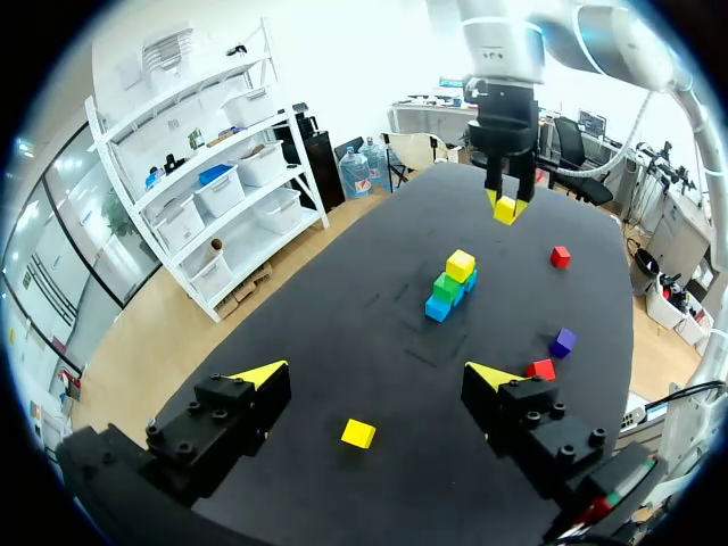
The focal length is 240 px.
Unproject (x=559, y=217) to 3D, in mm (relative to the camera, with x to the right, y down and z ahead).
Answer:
(489, -160, 484)

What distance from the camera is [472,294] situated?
15.10 inches

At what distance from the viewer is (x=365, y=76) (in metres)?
1.85

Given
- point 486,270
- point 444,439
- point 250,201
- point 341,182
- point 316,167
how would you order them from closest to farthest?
point 444,439, point 486,270, point 250,201, point 316,167, point 341,182

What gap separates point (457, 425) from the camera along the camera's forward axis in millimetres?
249

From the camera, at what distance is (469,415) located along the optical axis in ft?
0.84

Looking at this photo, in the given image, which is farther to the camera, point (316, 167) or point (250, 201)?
point (316, 167)

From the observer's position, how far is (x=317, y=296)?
0.43m

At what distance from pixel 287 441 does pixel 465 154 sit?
2.39 m

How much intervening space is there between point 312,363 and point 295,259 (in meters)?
1.44

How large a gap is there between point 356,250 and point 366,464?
0.40 metres

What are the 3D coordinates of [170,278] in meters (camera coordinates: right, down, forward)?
(-2.157, 0.000, 1.837)

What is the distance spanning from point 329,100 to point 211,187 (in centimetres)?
143.3

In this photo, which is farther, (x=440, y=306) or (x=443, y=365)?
(x=440, y=306)

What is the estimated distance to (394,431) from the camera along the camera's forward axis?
260 mm

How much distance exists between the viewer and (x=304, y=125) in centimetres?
158.1

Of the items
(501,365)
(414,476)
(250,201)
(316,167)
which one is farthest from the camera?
(316,167)

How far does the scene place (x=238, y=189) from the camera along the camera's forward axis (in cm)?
118.9

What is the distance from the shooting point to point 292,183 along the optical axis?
1755 millimetres

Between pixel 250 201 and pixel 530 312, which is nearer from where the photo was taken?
pixel 530 312

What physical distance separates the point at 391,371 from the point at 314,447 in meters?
0.15

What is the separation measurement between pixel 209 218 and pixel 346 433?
1446 millimetres

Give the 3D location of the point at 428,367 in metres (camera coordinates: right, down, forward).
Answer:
(0.074, 0.125, 0.313)
